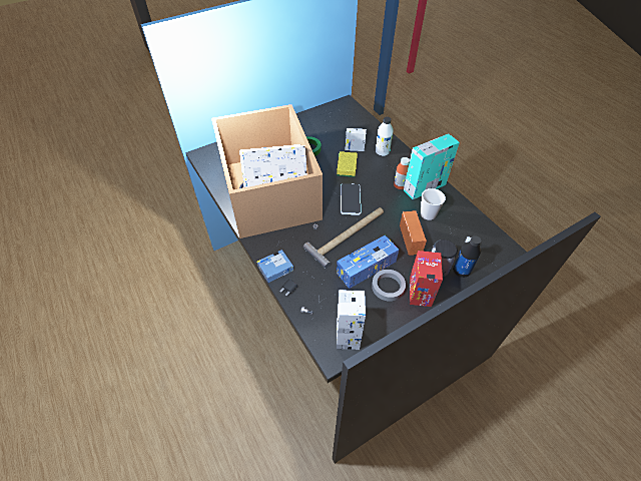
Prompt: What distance separates the box at [425, 278] from the camera?
Response: 3.9 ft

Prompt: Length of the straight line joining the box at [425, 278] and the point at [247, 64]?
Response: 3.5 ft

Prompt: Tell me the distance from the camera to the bottle at [385, 137].
Response: 5.5 ft

Prompt: Not the pixel distance, the real one: how far is the phone at [351, 199] from the bottle at [385, 137]?
Response: 1.0 ft

Prompt: Give me the range from the camera to the phone at [351, 199].
Response: 5.2 ft

Prompt: From the point at [236, 202], how far is the point at [224, 142]?
Response: 1.3 ft

Prompt: Is the point at [224, 142] at less than 13 ft from the camera? True or false?
Response: true

Prompt: Can you tell how far the point at [236, 202] is from the camera?
Response: 4.4 ft

